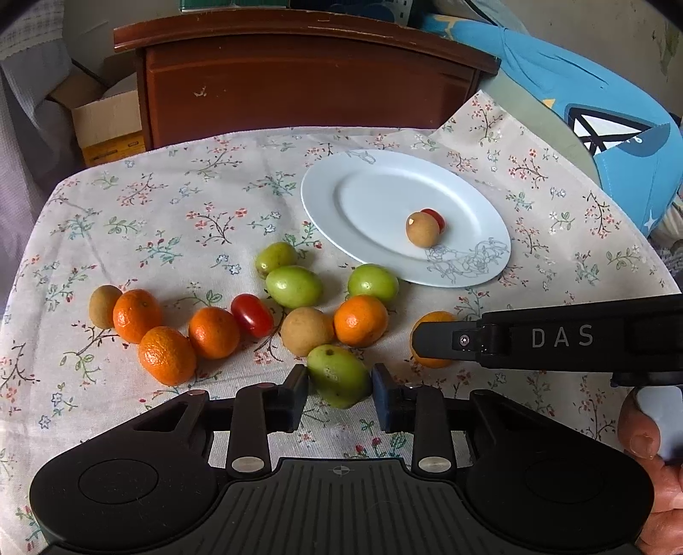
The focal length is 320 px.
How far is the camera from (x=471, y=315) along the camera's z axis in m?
0.221

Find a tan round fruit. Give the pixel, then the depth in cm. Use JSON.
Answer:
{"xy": [422, 229], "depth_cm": 24.3}

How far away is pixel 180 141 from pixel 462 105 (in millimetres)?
375

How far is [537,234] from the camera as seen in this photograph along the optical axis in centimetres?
32.7

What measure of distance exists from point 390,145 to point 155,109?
301mm

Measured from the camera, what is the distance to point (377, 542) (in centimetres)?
4.0

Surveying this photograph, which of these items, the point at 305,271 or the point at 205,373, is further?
the point at 305,271

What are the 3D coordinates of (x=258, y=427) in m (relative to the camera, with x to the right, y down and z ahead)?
(-0.022, 0.035, 0.076)

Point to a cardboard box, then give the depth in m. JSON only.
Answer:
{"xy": [106, 119], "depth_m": 0.322}

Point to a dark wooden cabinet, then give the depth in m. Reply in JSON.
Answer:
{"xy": [299, 86], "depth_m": 0.313}

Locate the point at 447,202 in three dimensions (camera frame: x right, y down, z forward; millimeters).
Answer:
(112, -99, 317)

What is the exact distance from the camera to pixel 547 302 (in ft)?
0.819

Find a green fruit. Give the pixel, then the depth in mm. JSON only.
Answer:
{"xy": [339, 375], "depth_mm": 141}

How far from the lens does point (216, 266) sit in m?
0.218

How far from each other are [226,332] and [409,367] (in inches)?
4.30

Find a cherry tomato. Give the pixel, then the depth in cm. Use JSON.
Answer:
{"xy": [252, 315], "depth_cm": 17.9}

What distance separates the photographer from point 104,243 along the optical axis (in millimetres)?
213

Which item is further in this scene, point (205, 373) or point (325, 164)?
point (325, 164)

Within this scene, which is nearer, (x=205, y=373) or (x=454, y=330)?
(x=454, y=330)

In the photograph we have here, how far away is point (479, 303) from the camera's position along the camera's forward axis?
0.753 ft

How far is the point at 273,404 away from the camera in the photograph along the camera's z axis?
101 mm

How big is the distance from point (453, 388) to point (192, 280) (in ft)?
0.616

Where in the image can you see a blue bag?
(598, 106)
